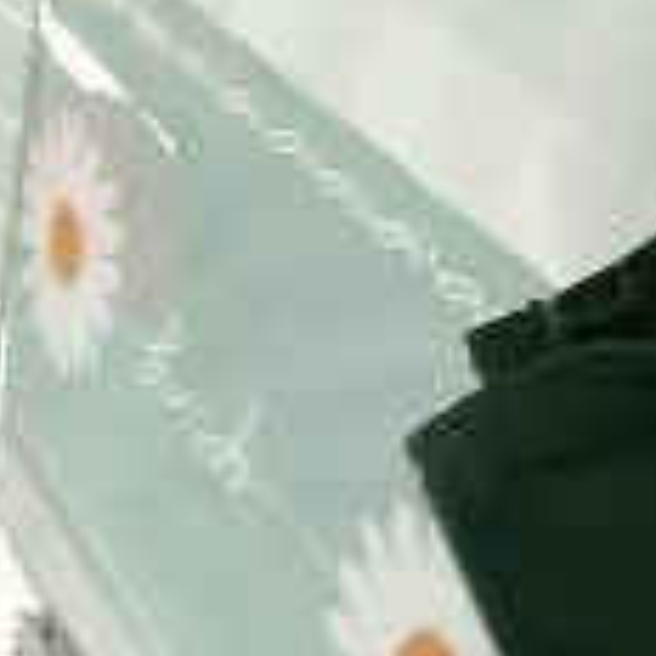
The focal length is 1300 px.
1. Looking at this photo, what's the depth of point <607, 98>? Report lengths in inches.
13.2 inches
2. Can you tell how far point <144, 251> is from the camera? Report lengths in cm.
57.6 centimeters
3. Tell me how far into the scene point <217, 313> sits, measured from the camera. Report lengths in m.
0.519 meters
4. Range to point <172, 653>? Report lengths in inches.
22.2 inches
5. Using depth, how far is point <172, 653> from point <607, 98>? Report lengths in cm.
33.4 centimeters
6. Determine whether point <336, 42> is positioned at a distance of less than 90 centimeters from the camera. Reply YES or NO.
YES
